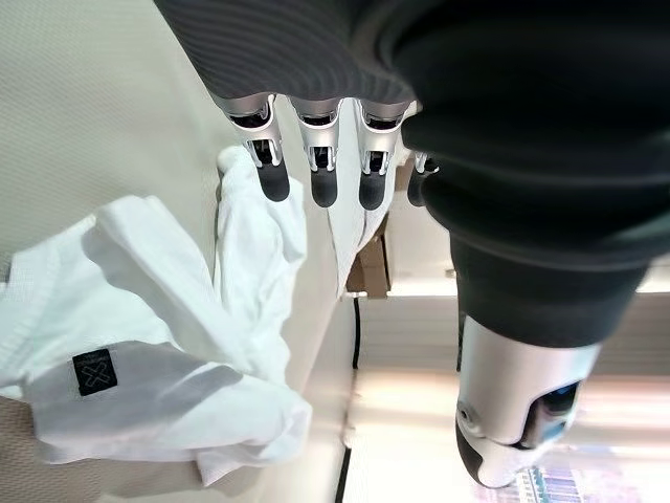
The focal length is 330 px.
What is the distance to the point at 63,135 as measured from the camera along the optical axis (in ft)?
0.62

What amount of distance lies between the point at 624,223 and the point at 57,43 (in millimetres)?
275

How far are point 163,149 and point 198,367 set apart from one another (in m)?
0.17

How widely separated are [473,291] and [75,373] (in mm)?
212

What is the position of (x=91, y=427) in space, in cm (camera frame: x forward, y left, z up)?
(17.8, 13.5, -8.6)

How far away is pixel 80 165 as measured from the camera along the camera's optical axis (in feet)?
0.65

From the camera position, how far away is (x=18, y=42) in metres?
0.17

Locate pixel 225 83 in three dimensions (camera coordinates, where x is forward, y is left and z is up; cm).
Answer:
(8.7, 3.1, 4.9)

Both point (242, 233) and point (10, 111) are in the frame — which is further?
point (242, 233)

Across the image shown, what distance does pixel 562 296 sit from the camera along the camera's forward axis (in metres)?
0.07

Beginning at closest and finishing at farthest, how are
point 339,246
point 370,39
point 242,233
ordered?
point 370,39 → point 242,233 → point 339,246

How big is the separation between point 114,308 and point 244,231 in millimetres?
138

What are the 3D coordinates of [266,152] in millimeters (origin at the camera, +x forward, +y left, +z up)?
(142, 32, 50)

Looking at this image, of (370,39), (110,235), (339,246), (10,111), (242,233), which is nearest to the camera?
(370,39)

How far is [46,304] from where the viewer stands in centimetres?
18.1

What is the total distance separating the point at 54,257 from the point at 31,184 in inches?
1.57

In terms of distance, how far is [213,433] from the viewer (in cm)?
21.2

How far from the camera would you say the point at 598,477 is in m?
1.60

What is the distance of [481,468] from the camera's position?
9.7cm

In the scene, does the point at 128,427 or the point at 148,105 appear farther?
the point at 148,105

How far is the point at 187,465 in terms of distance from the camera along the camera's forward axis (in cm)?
28.4

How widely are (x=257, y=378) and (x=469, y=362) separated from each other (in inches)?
7.96

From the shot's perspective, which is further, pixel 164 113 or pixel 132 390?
pixel 164 113
